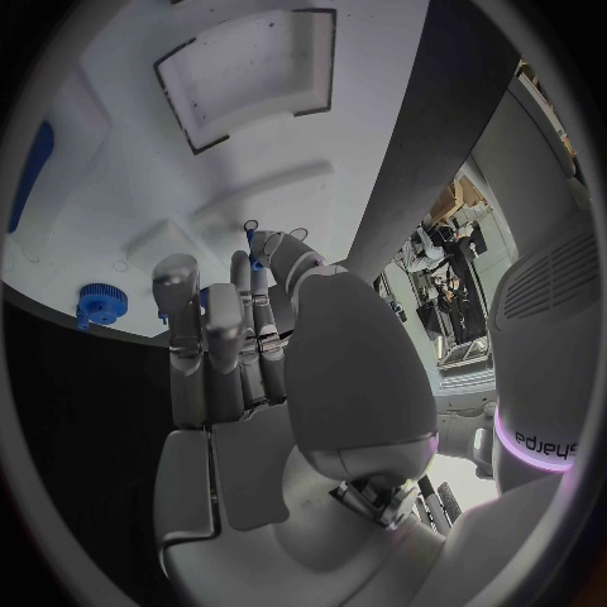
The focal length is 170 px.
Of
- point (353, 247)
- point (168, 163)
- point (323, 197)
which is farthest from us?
point (353, 247)

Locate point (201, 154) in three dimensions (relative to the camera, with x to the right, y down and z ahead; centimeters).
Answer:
(-5.8, -7.0, 7.5)

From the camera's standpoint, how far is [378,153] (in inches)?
4.31

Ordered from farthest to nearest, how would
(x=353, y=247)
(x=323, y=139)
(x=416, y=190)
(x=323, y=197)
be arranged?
(x=353, y=247)
(x=416, y=190)
(x=323, y=197)
(x=323, y=139)

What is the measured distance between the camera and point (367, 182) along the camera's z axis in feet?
0.443

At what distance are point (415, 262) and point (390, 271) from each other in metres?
0.832

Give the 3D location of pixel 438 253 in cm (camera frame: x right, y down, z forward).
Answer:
(178.6, -51.2, 173.0)

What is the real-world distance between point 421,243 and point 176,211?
283.7 cm

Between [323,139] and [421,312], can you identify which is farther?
[421,312]

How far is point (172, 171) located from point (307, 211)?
107 millimetres

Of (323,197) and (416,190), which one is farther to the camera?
(416,190)

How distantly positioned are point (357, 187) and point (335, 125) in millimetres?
62

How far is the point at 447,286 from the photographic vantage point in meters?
1.970

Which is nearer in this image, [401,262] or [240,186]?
[240,186]

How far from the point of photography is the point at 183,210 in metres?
0.096

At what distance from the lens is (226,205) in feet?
0.347

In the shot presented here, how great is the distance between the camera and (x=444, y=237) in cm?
170.7

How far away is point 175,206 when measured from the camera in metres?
0.091

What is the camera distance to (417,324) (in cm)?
274.1

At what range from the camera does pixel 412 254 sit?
2.108 metres

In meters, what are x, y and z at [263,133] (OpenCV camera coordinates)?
(-0.021, -0.077, 0.077)

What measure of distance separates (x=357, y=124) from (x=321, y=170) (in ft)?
0.121

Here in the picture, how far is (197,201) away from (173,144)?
38 mm
